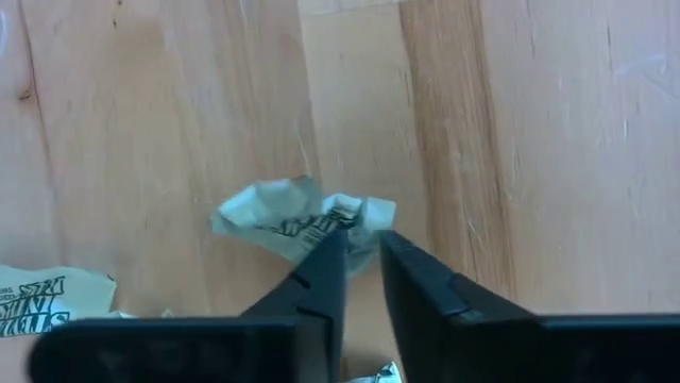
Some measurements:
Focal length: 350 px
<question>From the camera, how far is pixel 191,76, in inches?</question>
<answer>Pixel 191,76 sits about 4.3 in away.</answer>
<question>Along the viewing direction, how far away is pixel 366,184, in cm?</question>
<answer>Estimated at 11.0 cm.</answer>
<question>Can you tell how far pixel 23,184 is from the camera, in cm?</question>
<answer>Looks like 11.5 cm.</answer>
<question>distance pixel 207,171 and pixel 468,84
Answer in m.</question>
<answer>Close to 0.086 m.</answer>
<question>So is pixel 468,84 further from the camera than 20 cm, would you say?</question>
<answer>No.</answer>
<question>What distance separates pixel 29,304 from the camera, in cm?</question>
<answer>Its depth is about 11.0 cm.</answer>
